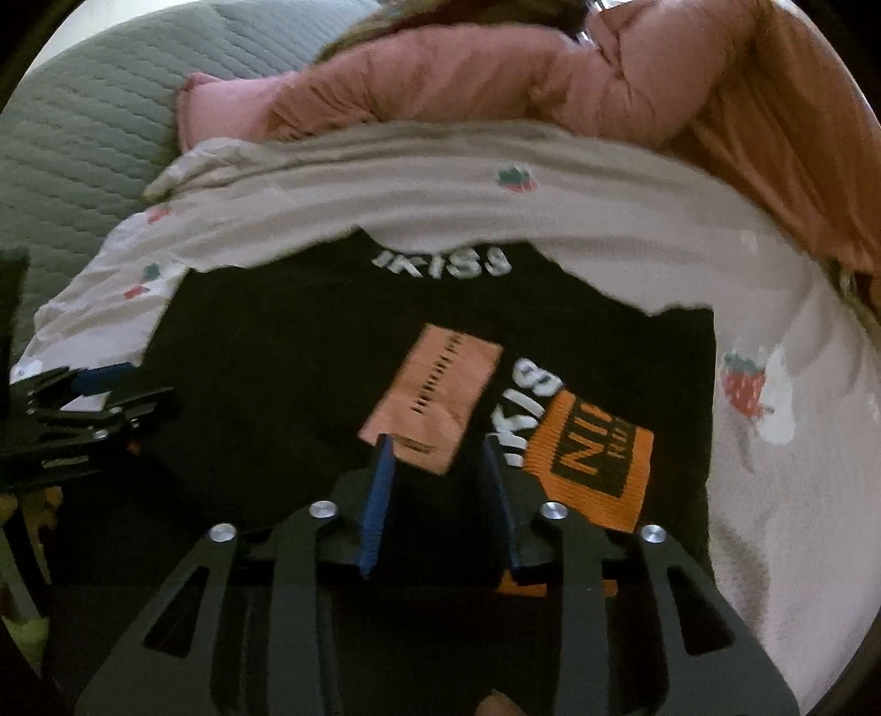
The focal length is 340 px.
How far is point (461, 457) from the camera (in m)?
0.135
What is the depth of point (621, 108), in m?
0.275
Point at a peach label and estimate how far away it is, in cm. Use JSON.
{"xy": [434, 385], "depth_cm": 15.7}
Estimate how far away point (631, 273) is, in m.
0.219
